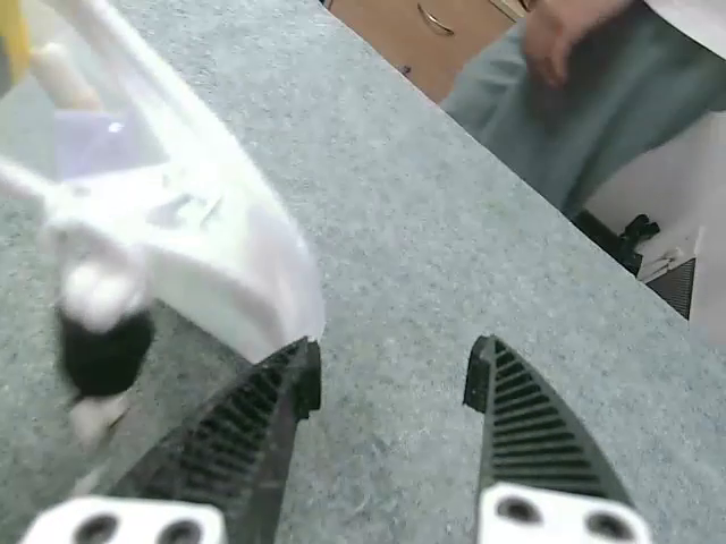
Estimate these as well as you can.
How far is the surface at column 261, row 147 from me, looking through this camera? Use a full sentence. The depth of the surface at column 261, row 147 is 34.4 cm.
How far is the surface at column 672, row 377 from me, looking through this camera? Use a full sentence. The depth of the surface at column 672, row 377 is 39.2 cm.
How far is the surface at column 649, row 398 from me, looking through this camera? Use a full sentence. The depth of the surface at column 649, row 398 is 37.1 cm.
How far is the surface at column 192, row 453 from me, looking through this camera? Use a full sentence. The depth of the surface at column 192, row 453 is 9.1 cm.
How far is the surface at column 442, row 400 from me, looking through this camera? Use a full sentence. The depth of the surface at column 442, row 400 is 30.3 cm.
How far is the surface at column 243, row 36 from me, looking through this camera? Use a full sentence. The depth of the surface at column 243, row 36 is 39.1 cm.
